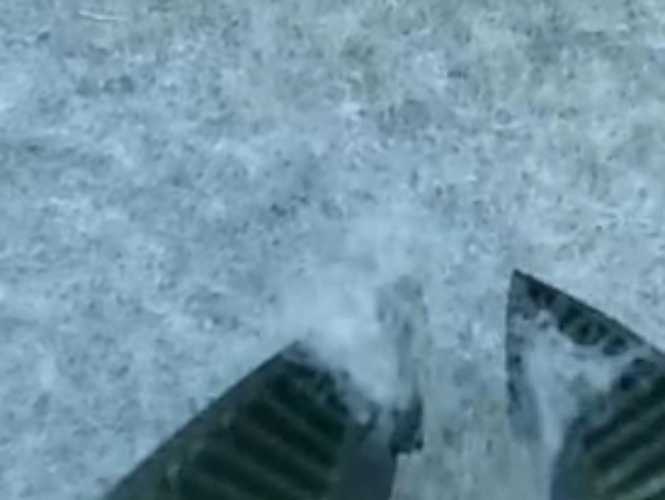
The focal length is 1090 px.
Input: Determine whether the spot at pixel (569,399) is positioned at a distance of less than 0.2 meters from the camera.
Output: yes
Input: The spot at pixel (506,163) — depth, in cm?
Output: 12.8 centimeters
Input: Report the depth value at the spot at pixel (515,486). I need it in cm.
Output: 13.0 centimeters
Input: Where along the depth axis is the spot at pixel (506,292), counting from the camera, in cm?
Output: 12.8 centimeters
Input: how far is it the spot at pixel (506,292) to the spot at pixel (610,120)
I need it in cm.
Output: 2.4 centimeters
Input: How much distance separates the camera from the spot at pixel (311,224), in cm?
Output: 13.4 centimeters
